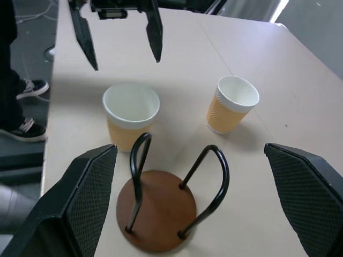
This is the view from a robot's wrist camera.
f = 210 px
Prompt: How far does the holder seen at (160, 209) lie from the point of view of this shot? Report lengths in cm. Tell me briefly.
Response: Roughly 27.7 centimeters.

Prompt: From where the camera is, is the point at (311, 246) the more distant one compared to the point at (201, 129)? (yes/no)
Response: no

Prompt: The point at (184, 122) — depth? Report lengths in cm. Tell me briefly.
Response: 39.1 centimeters from the camera.

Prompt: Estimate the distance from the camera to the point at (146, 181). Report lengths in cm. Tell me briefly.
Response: Depth: 29.5 centimeters.

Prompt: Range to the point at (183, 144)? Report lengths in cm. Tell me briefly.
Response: Roughly 36.2 centimeters from the viewpoint.

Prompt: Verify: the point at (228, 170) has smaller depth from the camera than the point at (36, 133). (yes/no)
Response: yes

